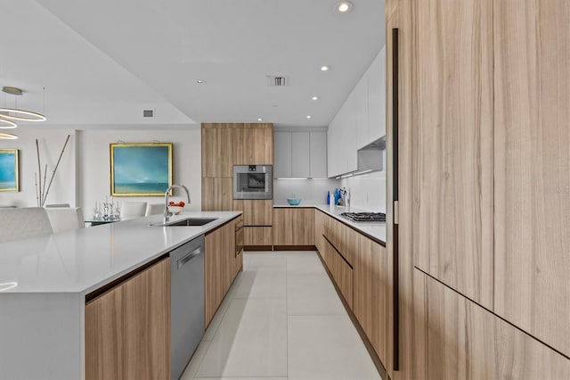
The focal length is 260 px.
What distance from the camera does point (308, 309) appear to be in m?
2.51

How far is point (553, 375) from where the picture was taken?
60cm

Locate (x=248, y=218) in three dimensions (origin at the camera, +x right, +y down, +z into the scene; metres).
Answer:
(-0.72, 0.54, 4.99)

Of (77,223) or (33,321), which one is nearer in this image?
(33,321)

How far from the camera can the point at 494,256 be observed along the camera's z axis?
0.75 metres

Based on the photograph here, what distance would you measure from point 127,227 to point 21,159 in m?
5.79

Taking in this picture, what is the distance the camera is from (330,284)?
3.20m

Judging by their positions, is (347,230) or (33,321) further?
(347,230)

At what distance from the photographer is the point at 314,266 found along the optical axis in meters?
3.96

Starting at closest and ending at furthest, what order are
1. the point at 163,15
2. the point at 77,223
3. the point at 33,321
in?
the point at 33,321 < the point at 163,15 < the point at 77,223

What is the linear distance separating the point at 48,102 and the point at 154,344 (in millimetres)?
5576

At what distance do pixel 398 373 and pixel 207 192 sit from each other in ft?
14.3

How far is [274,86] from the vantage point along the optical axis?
10.6 feet

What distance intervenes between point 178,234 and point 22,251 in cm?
76

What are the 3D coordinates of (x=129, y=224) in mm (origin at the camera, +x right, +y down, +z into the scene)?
(-1374, 303, 2279)

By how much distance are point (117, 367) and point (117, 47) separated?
2.52 meters

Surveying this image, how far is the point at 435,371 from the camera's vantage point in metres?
1.03

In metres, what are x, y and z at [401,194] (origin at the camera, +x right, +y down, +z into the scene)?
(0.60, 0.03, 1.34)

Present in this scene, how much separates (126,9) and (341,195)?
4.13 meters

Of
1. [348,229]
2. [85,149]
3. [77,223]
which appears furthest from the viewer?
[85,149]

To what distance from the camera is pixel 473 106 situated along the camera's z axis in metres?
0.84

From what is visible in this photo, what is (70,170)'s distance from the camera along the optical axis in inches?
221
